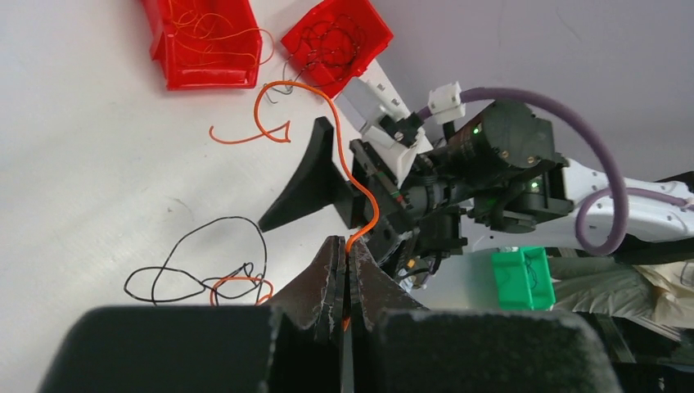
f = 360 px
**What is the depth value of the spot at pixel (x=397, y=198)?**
The depth is 0.25 metres.

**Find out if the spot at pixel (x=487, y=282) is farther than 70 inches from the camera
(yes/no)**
No.

